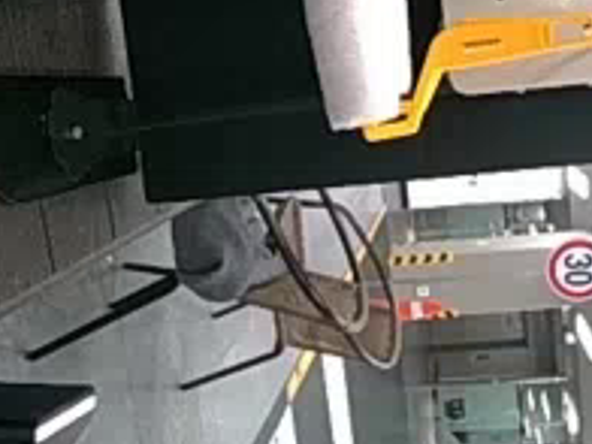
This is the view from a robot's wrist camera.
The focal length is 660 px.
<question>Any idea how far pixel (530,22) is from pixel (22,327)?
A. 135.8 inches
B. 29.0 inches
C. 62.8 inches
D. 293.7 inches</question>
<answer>C</answer>
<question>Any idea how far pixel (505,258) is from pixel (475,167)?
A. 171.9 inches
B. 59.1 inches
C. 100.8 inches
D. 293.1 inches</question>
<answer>A</answer>
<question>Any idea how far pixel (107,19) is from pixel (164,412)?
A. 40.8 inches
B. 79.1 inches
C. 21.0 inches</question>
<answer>B</answer>
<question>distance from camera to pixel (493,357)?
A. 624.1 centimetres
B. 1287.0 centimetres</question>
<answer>A</answer>
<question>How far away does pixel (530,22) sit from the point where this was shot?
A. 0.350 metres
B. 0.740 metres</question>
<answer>A</answer>
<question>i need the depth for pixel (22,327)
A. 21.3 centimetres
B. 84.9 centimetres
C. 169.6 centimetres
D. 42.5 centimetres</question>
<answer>C</answer>
